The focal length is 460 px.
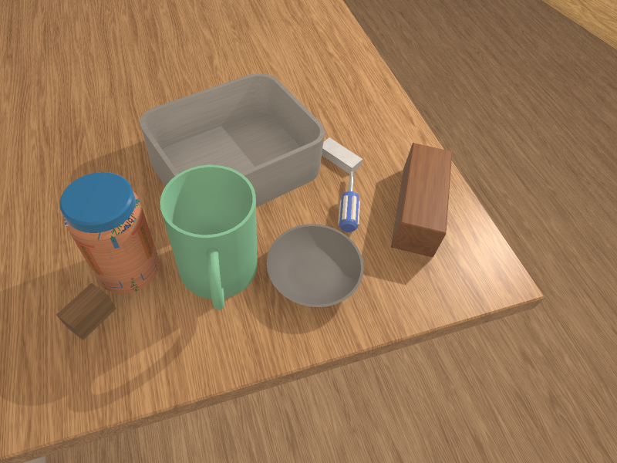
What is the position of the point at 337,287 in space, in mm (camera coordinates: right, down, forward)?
(32, 61, 505)

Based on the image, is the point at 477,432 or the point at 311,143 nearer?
the point at 311,143

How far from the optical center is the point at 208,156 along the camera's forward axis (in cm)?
60.7

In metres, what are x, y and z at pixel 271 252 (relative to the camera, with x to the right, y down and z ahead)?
(-0.040, 0.023, 0.505)

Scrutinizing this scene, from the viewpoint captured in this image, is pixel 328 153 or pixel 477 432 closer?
pixel 328 153

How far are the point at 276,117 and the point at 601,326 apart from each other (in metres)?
1.42

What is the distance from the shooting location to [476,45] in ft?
8.05

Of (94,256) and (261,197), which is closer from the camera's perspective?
(94,256)

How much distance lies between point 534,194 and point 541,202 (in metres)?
0.05

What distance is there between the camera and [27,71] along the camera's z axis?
68.2cm

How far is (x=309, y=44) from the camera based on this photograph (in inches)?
30.72

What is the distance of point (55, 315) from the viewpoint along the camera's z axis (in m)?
0.47

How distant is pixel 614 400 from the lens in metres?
1.38

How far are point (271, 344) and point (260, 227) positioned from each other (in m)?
0.15

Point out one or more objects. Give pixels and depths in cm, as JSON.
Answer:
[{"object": "bin", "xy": [238, 135], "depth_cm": 63.5}, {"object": "block", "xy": [341, 156], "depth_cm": 61.3}, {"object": "jar", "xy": [110, 231], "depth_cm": 40.3}]

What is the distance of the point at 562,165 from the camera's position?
1.96 metres

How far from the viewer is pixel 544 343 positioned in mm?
1471

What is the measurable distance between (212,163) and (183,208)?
14.3 centimetres
